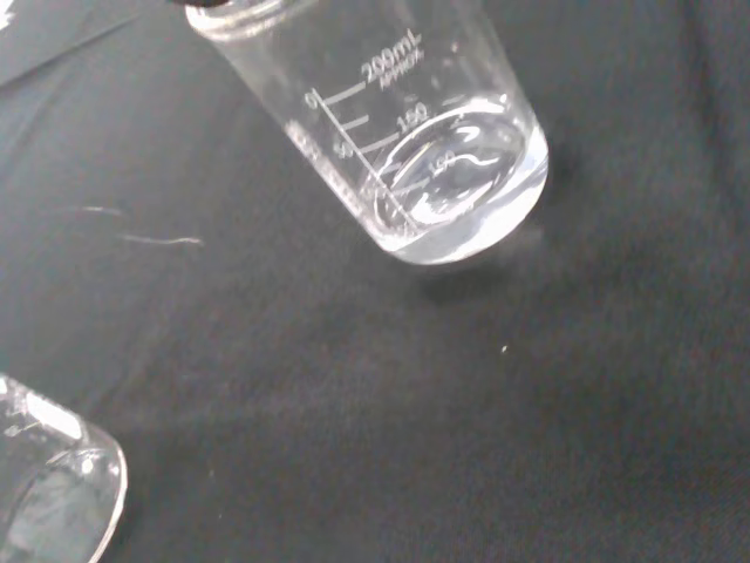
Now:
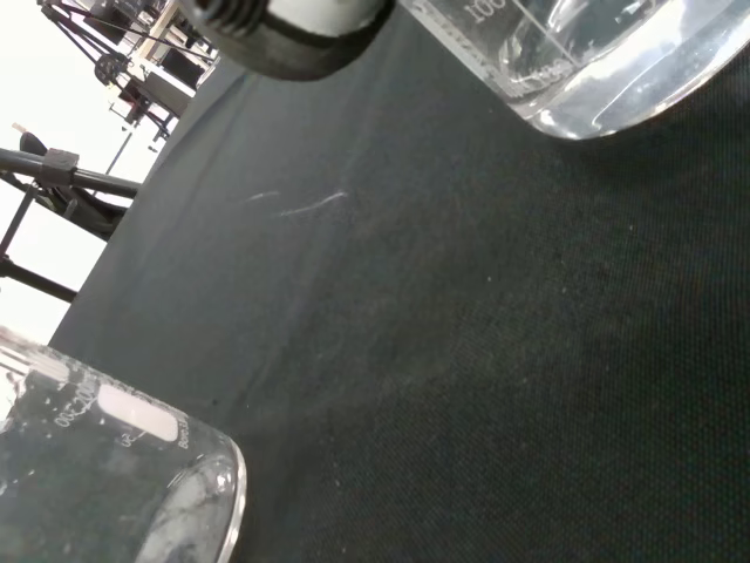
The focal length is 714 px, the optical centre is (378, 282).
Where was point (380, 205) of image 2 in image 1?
[234, 263]
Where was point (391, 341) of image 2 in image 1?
[251, 377]
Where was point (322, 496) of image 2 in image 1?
[198, 482]
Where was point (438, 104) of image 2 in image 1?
[284, 192]
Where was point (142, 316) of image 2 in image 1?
out of view
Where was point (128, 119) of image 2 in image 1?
out of view
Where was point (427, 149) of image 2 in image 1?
[274, 228]
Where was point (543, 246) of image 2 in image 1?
[362, 334]
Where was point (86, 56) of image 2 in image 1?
out of view
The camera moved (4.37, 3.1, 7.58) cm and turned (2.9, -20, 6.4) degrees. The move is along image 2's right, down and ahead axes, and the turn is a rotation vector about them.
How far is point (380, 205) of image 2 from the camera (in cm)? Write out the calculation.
Match in image 1: (234, 263)
Lens distortion: small
With the camera's turn undone = (234, 263) rotated by (-2.9, 20, -6.4) degrees = (486, 302)
Shift in x = 486 - 380 = 106 px
Pixels from centre = 486 - 378 = 108 px
Depth = (focal length × move right - pixels from centre × move ahead) / shift = (714 × 4.37 - 108 × 7.58) / 106 = (3120.18 - 818.64) / 106 = 2301.54 / 106 = 21.7 cm
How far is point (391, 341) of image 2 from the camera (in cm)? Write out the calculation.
Match in image 1: (251, 377)
Lens distortion: small
With the camera's turn undone = (251, 377) rotated by (-2.9, 20, -6.4) degrees = (516, 414)
Shift in x = 516 - 391 = 125 px
Pixels from centre = 516 - 378 = 138 px
Depth = (focal length × move right - pixels from centre × move ahead) / shift = (714 × 4.37 - 138 × 7.58) / 125 = (3120.18 - 1046.04) / 125 = 2074.14 / 125 = 16.6 cm
